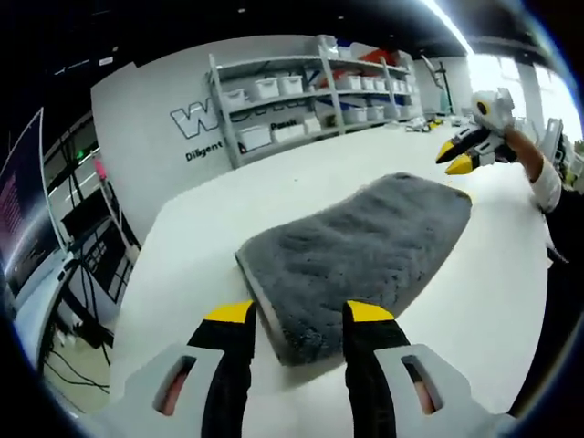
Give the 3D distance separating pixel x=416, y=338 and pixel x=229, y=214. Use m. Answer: 0.428 m
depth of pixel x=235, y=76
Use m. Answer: 1.994 m
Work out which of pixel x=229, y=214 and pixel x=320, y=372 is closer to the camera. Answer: Pixel x=320, y=372
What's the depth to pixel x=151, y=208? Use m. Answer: 2.070 m
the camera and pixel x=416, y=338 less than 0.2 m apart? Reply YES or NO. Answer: YES
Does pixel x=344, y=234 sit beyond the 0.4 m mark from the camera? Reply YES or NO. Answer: NO
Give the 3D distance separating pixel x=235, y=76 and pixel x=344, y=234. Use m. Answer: 2.761 m
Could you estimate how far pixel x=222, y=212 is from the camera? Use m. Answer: 0.471 m
